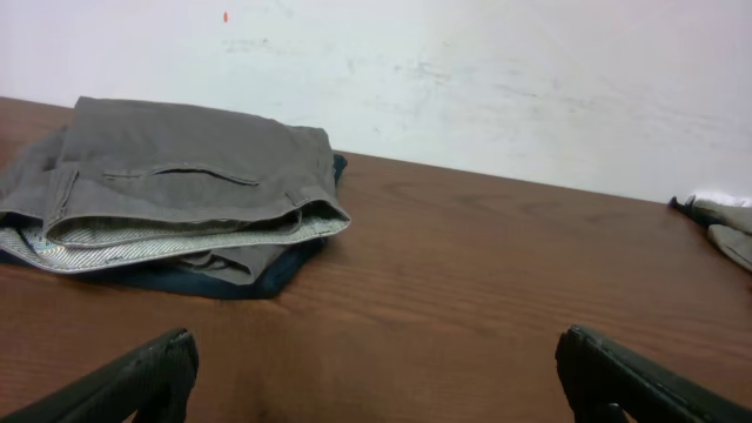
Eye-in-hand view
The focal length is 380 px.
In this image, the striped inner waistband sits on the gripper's left.
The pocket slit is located 30.5 cm from the end effector's fingertips.
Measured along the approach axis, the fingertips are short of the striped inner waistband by 16.2 cm.
